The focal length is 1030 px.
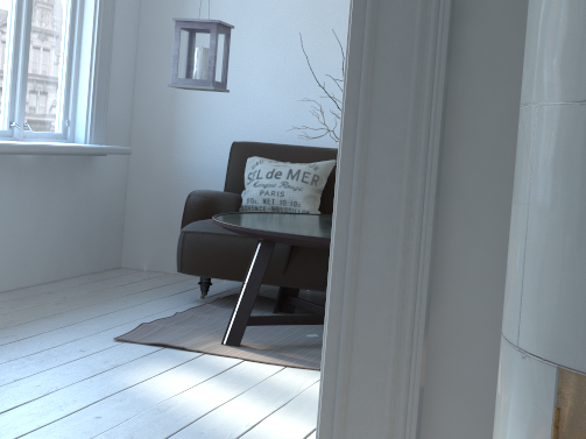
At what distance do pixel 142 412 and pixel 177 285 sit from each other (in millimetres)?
2640

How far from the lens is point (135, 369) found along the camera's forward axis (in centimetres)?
379

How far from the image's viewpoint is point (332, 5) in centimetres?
592

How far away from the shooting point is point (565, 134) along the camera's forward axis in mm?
1232

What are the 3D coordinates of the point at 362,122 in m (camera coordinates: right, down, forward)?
(0.12, -0.17, 1.77)

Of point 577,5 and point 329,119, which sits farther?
point 329,119

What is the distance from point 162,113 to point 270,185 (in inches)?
42.5

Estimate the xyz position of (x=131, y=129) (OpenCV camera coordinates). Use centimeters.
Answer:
(-99, -55, 635)

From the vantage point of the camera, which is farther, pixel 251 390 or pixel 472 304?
pixel 251 390

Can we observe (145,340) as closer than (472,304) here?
No

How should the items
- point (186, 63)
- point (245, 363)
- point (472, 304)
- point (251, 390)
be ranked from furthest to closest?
1. point (186, 63)
2. point (245, 363)
3. point (251, 390)
4. point (472, 304)

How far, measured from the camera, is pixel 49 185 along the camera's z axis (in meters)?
5.54

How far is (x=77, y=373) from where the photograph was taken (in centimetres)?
367

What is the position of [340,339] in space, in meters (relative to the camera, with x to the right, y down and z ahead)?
(0.08, 0.21, 1.80)

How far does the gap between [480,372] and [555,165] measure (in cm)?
63

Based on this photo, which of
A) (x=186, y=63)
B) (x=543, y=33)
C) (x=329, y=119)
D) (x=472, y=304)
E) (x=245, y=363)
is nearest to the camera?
(x=543, y=33)

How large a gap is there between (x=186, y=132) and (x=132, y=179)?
46 cm

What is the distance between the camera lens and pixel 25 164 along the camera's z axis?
17.4 feet

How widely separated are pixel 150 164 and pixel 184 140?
0.88ft

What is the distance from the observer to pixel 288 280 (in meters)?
5.05

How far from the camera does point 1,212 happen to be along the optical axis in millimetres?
5154

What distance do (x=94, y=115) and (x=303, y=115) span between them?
1.18m

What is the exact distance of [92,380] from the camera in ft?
11.8
